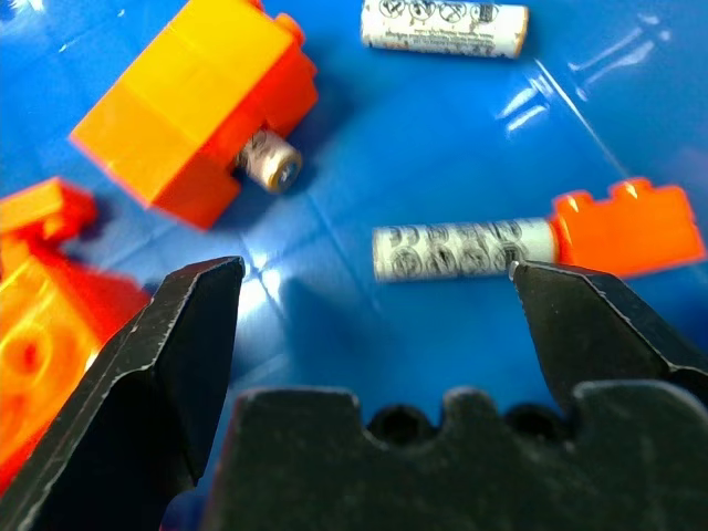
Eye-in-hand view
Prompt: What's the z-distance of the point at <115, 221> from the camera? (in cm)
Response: The camera is 13.1 cm from the point at <115, 221>.

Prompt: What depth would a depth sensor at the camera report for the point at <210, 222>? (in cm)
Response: Its depth is about 12.6 cm.

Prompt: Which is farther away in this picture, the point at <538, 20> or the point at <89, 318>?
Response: The farther one is the point at <538, 20>.

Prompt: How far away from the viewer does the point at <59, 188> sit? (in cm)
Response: 11.9 cm.

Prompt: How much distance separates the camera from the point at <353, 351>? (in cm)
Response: The point at <353, 351> sits about 11.6 cm away.

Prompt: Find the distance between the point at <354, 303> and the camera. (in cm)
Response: Looks like 11.9 cm.

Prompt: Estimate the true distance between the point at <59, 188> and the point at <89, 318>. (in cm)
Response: That's roughly 4.7 cm.

